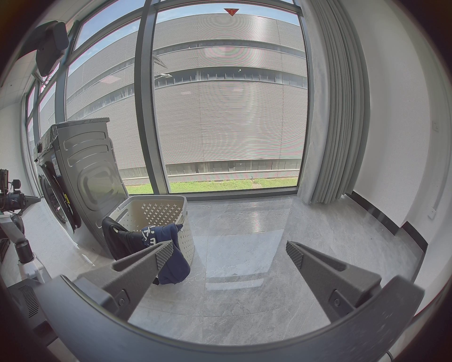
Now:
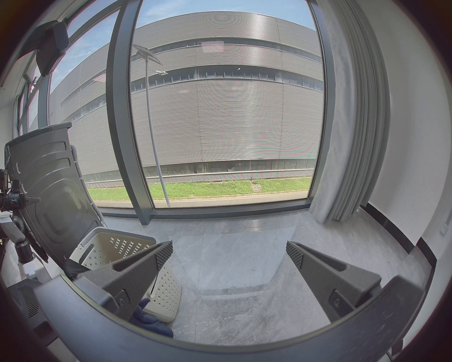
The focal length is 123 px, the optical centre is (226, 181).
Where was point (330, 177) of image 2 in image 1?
[311, 165]
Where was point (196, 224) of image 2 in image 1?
[204, 204]
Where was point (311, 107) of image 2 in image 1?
[296, 110]
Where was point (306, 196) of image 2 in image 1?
[296, 184]
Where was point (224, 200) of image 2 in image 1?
[227, 186]
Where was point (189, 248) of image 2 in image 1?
[199, 220]
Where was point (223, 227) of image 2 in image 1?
[226, 206]
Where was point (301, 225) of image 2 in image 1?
[289, 205]
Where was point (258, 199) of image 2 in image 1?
[254, 185]
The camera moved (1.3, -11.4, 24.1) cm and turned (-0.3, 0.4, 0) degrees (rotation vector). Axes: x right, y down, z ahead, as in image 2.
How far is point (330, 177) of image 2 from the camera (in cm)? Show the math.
Same point in image 1: (311, 165)
Lens distortion: too large to triangulate
Depth ≈ 67.5 cm
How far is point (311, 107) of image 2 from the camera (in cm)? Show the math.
Same point in image 1: (296, 110)
Lens distortion: too large to triangulate
Depth ≈ 71.1 cm
